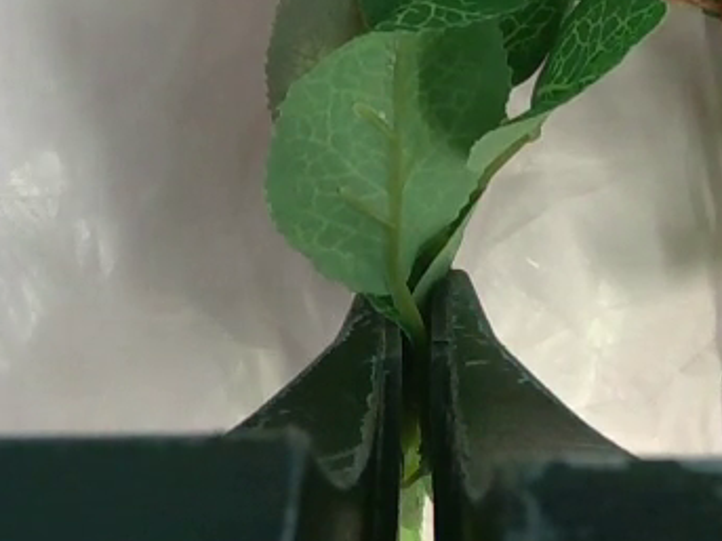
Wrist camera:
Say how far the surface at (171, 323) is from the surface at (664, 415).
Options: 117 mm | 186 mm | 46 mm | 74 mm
117 mm
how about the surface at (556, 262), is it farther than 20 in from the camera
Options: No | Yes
No
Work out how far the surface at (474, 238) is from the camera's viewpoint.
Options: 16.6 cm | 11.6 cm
16.6 cm
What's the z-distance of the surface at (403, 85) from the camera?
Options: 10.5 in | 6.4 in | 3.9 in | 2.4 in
3.9 in
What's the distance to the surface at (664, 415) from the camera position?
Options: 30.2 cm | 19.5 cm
19.5 cm
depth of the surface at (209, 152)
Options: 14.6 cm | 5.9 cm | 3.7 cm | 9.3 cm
14.6 cm
